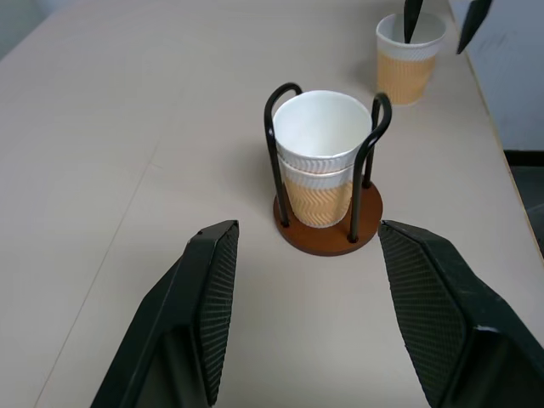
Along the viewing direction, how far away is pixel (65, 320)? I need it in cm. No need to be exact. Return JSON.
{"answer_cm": 32}
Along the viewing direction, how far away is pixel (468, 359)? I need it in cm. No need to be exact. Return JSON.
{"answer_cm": 6}
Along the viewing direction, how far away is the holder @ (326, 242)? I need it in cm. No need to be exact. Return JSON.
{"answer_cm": 31}
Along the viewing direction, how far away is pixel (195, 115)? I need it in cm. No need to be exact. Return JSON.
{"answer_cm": 47}
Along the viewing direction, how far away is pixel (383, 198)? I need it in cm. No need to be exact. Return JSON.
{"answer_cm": 35}
